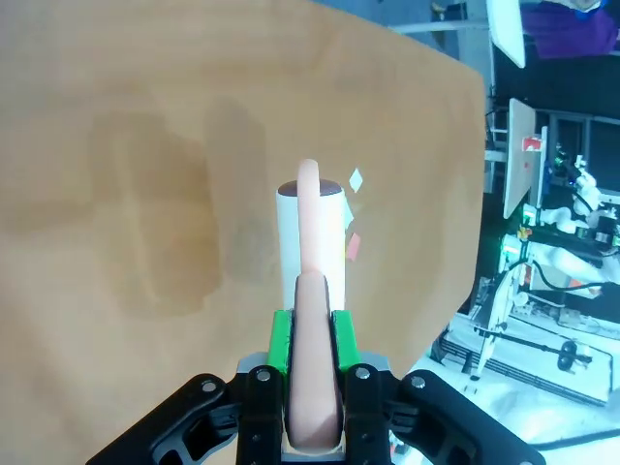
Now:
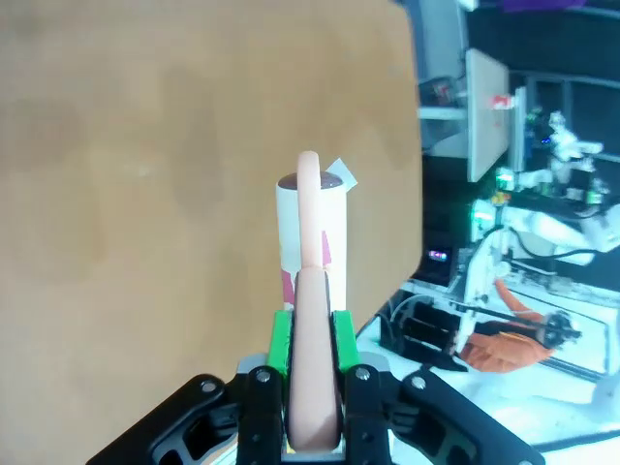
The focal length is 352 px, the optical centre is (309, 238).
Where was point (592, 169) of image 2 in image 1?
[616, 216]
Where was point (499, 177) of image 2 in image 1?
[524, 213]
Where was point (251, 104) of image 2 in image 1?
[409, 163]
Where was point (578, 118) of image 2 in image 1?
[596, 157]
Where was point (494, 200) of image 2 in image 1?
[519, 234]
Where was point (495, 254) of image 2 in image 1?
[514, 285]
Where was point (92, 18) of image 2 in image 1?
[338, 85]
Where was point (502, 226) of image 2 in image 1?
[526, 259]
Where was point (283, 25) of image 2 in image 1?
[426, 100]
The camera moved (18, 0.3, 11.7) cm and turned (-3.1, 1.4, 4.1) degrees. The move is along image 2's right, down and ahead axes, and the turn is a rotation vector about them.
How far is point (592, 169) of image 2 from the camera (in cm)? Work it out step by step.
In image 1: (616, 216)
Lens distortion: too large to triangulate
Estimated depth ≈ 56.2 cm
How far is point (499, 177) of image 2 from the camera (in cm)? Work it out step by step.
In image 1: (524, 213)
Lens distortion: too large to triangulate
Estimated depth ≈ 201.8 cm
